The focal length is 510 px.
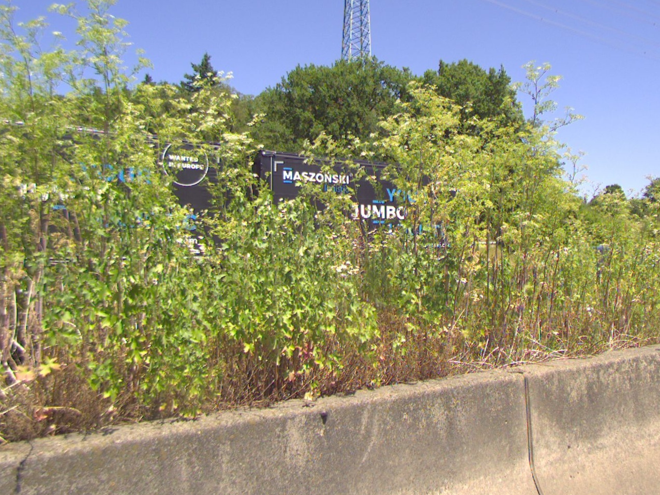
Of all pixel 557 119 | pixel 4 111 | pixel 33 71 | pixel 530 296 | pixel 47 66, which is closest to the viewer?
pixel 47 66

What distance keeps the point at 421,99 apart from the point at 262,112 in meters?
0.85

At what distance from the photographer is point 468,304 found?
371 cm

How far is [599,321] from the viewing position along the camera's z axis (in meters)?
4.21

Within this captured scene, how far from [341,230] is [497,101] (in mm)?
1359

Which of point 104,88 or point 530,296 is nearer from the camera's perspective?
point 104,88

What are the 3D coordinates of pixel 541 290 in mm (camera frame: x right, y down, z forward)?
(1618, 318, 3858)

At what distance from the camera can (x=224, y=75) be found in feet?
8.51

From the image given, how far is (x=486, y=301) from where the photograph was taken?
3351 millimetres

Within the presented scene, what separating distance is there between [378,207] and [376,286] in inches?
19.4

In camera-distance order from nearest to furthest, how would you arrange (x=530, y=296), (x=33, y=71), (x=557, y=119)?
(x=33, y=71), (x=557, y=119), (x=530, y=296)

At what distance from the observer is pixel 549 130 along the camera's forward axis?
282 centimetres

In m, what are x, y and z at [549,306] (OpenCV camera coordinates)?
(1.60, 0.41, 3.69)

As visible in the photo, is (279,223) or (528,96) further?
(528,96)

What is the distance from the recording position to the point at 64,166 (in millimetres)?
2313

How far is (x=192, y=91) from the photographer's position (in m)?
2.56

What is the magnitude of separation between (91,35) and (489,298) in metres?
2.85

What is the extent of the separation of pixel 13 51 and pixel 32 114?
27cm

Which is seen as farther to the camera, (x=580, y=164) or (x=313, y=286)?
(x=580, y=164)

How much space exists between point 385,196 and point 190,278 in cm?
123

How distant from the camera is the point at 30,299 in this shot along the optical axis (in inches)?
108

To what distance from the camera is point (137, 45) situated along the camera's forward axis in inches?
80.7

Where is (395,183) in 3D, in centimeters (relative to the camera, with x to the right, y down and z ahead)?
(40, -37, 303)
